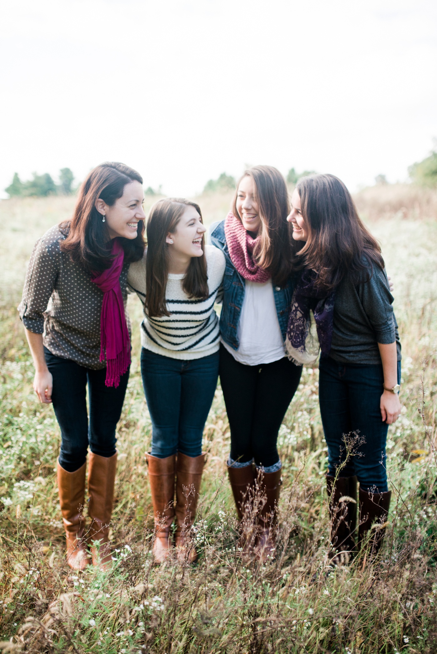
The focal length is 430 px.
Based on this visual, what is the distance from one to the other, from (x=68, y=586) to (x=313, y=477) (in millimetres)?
1654

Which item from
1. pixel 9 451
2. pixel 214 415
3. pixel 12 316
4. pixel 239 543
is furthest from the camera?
pixel 12 316

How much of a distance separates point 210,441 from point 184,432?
774 millimetres

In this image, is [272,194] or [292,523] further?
[272,194]

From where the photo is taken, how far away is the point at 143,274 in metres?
2.52

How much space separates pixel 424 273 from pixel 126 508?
5.62 meters

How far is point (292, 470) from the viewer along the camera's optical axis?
303 cm

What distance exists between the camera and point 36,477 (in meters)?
2.73

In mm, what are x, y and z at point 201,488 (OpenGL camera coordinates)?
(-115, -1072, -2840)

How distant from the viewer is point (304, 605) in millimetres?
1746

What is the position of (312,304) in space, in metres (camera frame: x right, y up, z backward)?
(0.53, 0.13, -2.44)

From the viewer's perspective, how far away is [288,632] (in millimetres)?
1504

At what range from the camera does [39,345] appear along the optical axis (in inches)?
91.0

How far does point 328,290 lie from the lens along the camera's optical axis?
87.1 inches

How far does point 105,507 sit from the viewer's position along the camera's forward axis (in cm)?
257

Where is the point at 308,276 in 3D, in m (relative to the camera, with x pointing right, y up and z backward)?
(0.50, 0.28, -2.37)

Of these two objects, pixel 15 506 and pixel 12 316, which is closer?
pixel 15 506

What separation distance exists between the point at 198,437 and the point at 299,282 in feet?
3.68

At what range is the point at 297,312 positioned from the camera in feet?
7.99

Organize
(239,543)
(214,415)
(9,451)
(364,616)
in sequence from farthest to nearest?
(214,415)
(9,451)
(239,543)
(364,616)

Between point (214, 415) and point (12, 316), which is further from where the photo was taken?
point (12, 316)

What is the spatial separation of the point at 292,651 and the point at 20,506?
174cm

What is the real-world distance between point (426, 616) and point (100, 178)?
7.99 feet
